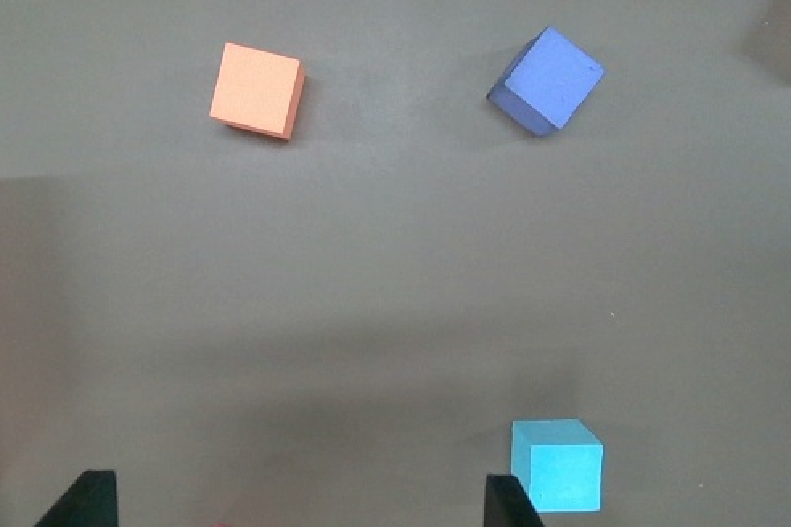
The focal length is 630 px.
Q: Moving the resting block located at (x=553, y=76) only sideways to close the gap with the orange cube located at (x=258, y=93), does it go left or right?
A: Left
Q: Dragging a cursor across the photo from the left edge to the right edge, which would it pass first, the resting block located at (x=553, y=76) or the orange cube located at (x=258, y=93)?
A: The orange cube
